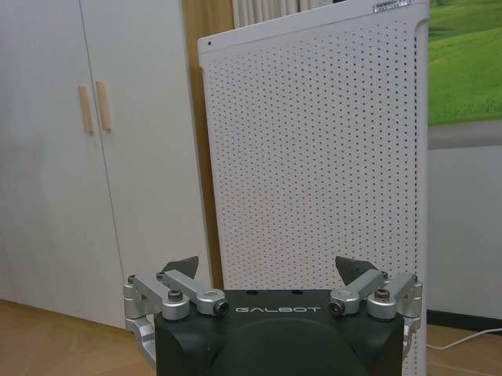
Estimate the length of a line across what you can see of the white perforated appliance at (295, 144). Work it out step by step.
True span ≈ 53.6 cm
Opposite edges: (210, 145), (426, 143)
Apparent span = √((426 − 210)² + (145 − 143)²) = 216 px
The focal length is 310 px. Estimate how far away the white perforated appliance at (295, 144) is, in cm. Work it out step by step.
Depth = focal length × true span ÷ apparent span = 310 × 53.6 ÷ 216 = 76.9 cm
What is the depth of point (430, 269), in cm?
117.3
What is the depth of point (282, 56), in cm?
74.3
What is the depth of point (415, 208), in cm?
68.5
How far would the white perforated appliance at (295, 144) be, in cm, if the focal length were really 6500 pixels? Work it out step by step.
Depth = focal length × true span ÷ apparent span = 6500 × 53.6 ÷ 216 = 1613.0 cm
